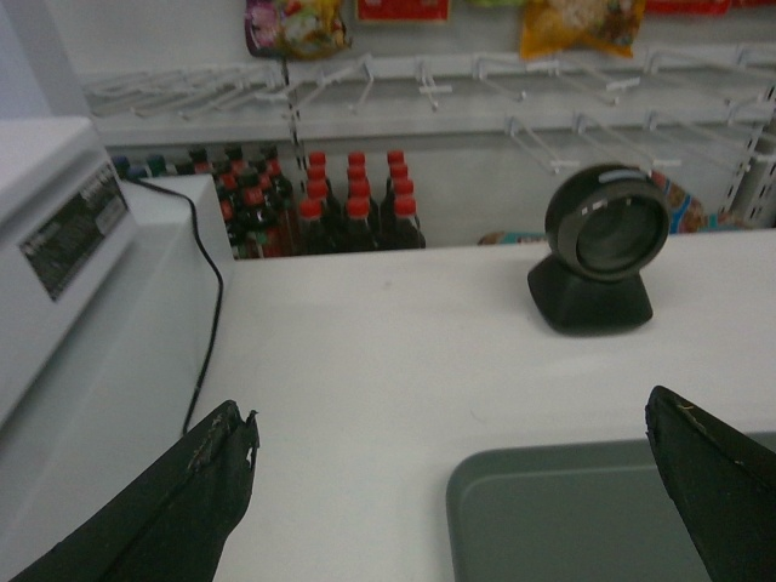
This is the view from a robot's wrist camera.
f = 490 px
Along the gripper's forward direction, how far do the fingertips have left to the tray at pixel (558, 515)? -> 4.1 inches along the approach axis.
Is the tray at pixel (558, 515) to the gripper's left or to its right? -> The tray at pixel (558, 515)? right.
